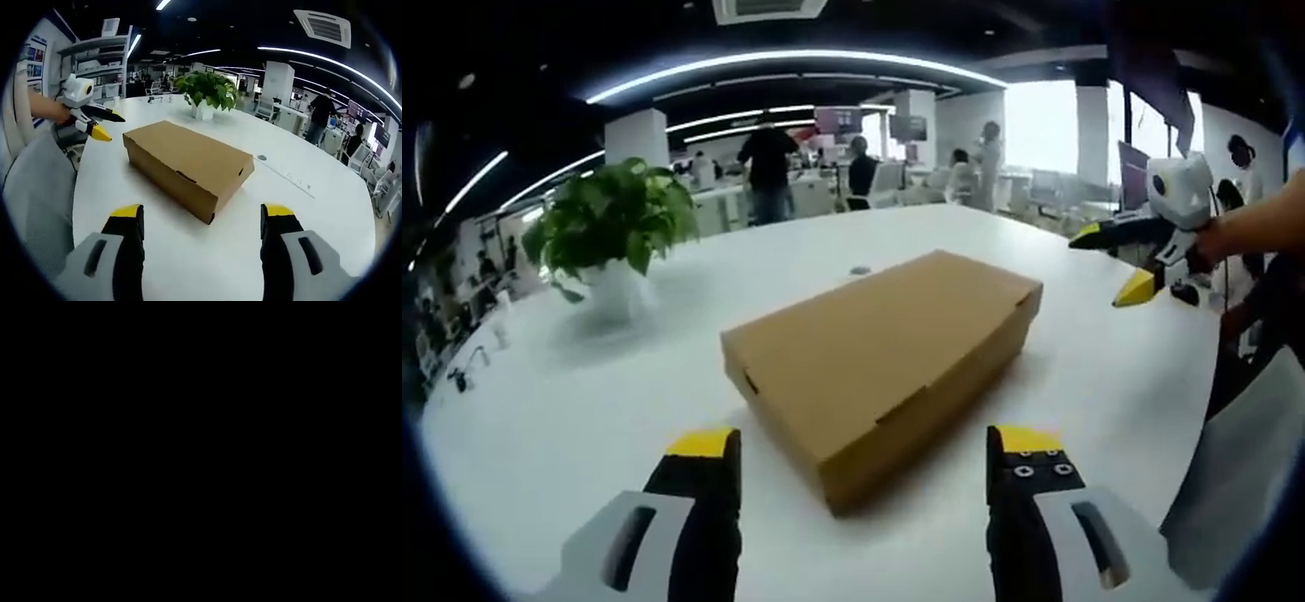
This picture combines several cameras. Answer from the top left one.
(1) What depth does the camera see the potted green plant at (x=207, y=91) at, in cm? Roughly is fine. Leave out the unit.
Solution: 65
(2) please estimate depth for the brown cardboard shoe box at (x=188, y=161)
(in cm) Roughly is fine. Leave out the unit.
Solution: 23
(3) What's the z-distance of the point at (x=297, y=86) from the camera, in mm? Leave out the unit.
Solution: 4605
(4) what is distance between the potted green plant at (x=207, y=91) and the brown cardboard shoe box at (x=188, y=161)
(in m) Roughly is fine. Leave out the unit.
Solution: 0.53
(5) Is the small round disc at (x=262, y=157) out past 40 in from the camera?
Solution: Nope.
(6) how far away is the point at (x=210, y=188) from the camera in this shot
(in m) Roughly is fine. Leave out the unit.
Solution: 0.18
